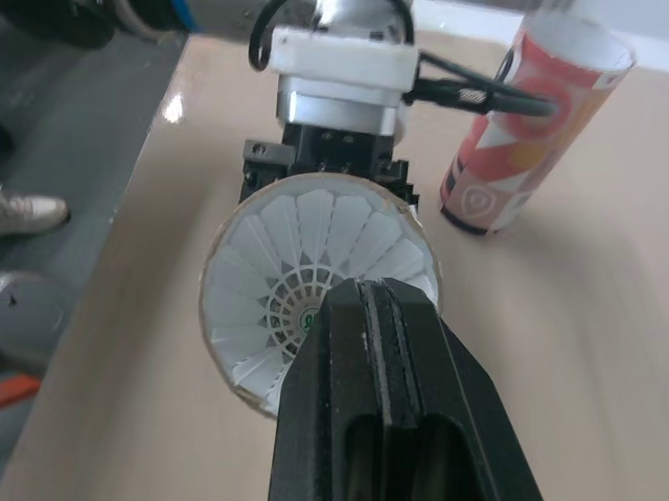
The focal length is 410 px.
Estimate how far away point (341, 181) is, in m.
0.127
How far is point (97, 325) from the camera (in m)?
0.231
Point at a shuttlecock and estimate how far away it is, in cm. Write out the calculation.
Pixel: (303, 244)
Endpoints: (207, 347), (401, 206)
Span in pixels = sqrt((401 - 207)^2 + (347 - 206)^2) = 240 px
True span ≈ 7.5 cm
Depth = focal length * true span / span in pixels = 410 * 7.5 / 240 = 12.8 cm
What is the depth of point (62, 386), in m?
0.210
